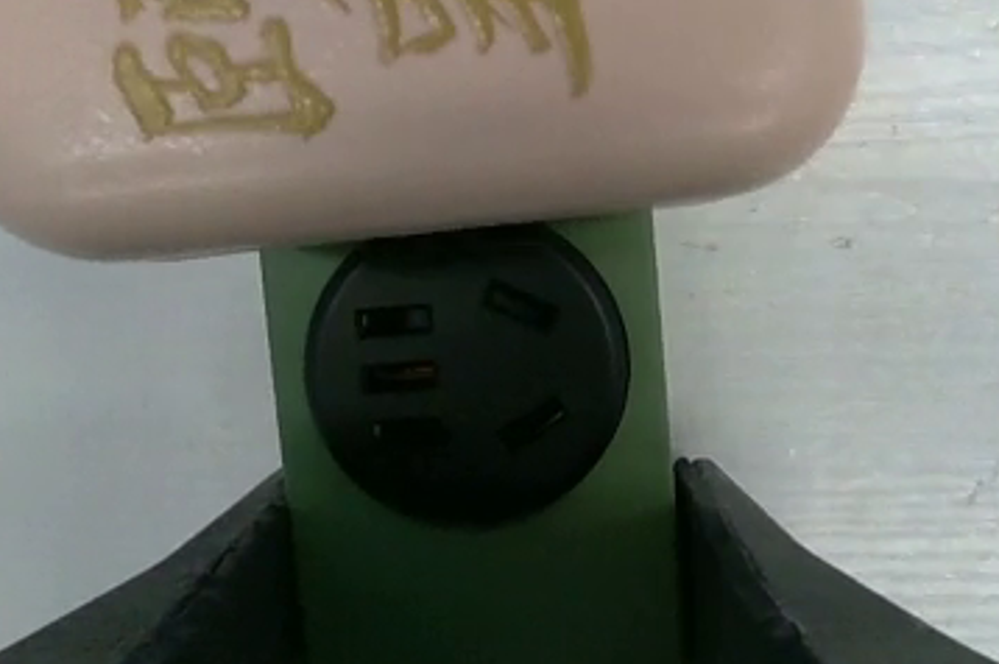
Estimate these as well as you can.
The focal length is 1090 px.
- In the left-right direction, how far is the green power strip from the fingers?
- 0.1 cm right
